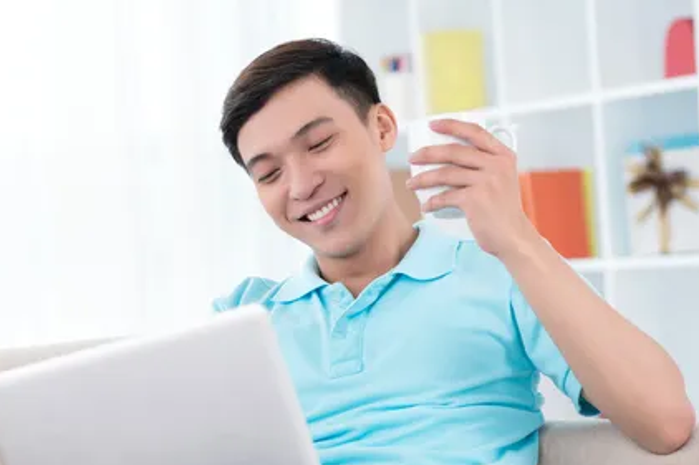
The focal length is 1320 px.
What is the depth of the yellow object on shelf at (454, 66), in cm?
368.8
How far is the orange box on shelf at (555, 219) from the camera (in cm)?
347.7
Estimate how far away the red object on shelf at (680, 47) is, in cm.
320.1
